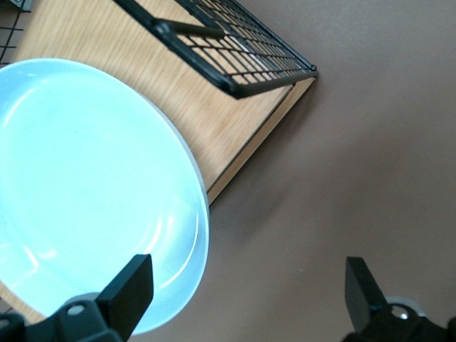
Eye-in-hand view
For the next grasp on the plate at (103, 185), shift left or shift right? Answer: left
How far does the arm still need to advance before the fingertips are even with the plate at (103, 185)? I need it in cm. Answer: approximately 6.3 cm
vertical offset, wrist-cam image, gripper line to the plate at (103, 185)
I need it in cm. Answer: 2.4 cm up
